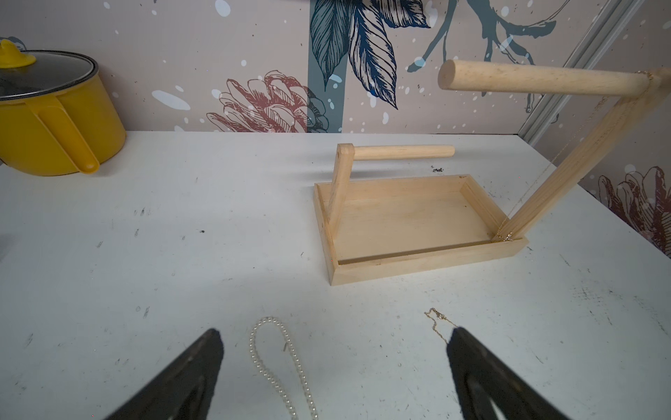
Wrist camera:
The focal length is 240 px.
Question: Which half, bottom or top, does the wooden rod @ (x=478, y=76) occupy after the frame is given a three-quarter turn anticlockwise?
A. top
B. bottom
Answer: B

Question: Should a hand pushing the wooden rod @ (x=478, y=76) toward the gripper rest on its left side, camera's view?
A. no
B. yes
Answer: A

